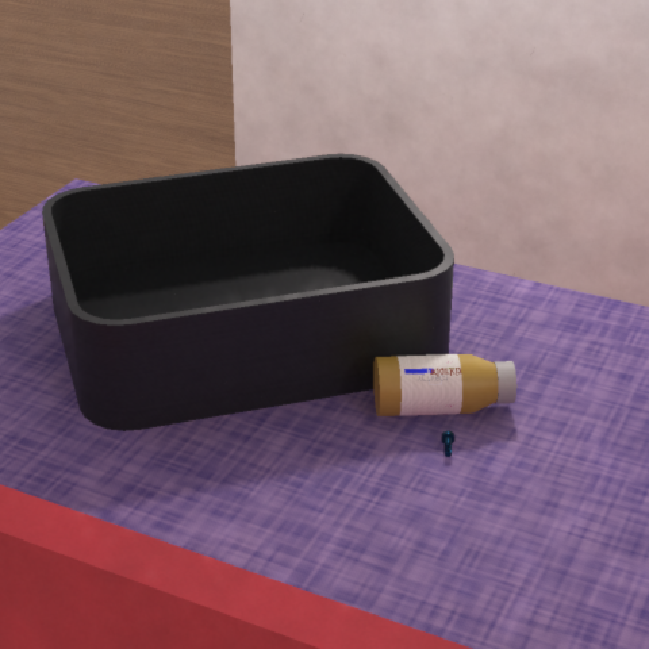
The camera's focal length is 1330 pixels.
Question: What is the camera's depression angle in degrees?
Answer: 32 deg

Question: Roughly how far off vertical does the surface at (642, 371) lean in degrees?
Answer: 90 deg

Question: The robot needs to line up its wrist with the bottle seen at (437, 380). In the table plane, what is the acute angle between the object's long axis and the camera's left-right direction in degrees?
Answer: 4 deg

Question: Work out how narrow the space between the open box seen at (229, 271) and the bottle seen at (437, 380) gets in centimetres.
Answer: 0.6 cm

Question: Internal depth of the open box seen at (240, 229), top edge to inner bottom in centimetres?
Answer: 8.1 cm

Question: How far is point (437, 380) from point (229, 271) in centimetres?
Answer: 26.2 cm

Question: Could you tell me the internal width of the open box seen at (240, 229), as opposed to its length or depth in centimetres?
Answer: 20.9 cm

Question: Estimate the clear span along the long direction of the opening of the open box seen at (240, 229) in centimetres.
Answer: 27.0 cm

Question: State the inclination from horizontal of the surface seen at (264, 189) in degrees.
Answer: 90 deg

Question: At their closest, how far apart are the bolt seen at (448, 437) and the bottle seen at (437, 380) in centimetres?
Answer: 1.9 cm

